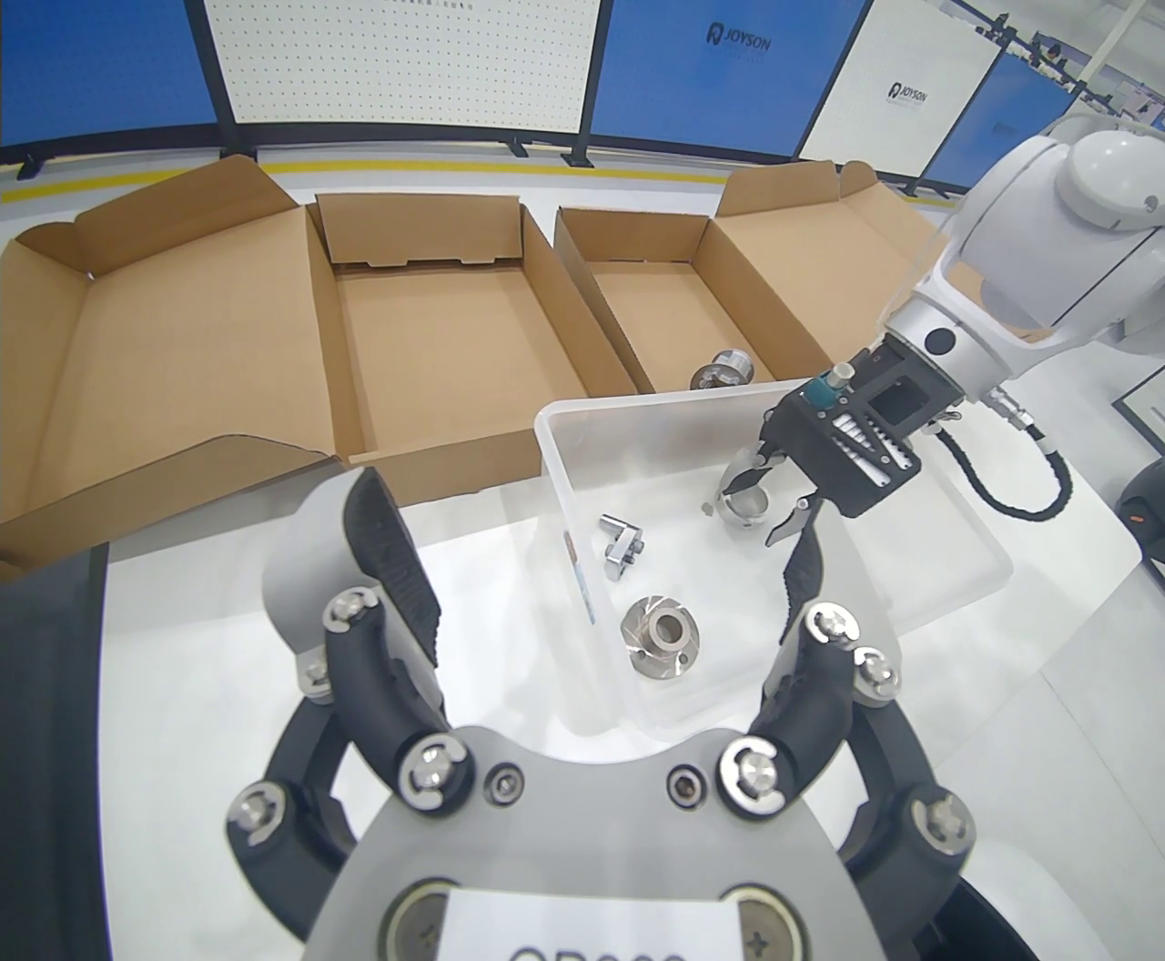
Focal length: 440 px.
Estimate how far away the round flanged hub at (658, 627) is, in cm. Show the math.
True span ≈ 5.6 cm
Opposite edges: (649, 597), (674, 677)
Span in pixels = √((674 − 649)² + (677 − 597)²) = 84 px
Depth = focal length × true span ÷ span in pixels = 440 × 5.6 ÷ 84 = 29.3 cm
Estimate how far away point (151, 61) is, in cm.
119.4
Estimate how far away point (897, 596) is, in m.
0.363
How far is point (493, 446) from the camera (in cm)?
31.1
